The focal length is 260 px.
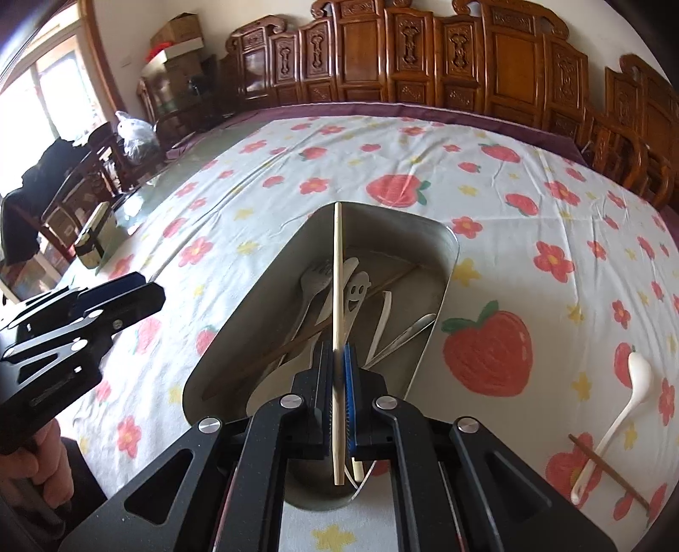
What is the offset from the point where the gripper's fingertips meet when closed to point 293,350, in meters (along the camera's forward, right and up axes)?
(0.068, -0.036, -0.013)

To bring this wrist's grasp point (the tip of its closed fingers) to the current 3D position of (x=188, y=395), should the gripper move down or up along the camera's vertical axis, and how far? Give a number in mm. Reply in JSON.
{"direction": "down", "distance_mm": 32}

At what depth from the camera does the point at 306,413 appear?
0.240ft

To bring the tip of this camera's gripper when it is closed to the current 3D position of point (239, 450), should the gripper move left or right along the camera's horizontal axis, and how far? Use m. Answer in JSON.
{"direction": "left", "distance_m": 0.030}

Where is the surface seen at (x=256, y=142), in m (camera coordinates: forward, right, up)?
(0.526, -0.191, 0.337)

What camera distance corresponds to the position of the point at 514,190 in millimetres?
285

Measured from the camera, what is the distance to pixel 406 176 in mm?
330

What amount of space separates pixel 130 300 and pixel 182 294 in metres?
0.168

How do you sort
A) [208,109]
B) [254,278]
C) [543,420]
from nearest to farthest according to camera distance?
[543,420]
[254,278]
[208,109]

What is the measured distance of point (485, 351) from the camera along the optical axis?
0.569ft

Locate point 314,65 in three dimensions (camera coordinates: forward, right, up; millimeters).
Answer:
(990, -124, 1143)

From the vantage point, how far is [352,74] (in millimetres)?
953

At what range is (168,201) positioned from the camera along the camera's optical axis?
17.14 inches

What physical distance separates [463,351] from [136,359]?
32.0 cm

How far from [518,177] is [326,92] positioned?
3.873ft

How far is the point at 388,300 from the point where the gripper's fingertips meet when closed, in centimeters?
8.2

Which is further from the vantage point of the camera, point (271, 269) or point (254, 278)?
point (254, 278)

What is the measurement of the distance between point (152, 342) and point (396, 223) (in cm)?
27.5

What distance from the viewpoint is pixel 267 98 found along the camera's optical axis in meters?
1.231

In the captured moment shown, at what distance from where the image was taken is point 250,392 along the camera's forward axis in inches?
7.16

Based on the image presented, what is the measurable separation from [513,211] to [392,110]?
84.7 centimetres

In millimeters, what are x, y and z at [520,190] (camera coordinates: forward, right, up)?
(285, 258, 136)

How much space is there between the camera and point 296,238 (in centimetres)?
20.2

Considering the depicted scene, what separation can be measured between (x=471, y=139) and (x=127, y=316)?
0.547 m

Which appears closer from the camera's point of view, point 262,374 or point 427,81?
point 262,374

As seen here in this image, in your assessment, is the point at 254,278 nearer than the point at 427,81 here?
Yes

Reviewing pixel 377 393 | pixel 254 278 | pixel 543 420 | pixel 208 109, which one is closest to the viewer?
pixel 377 393
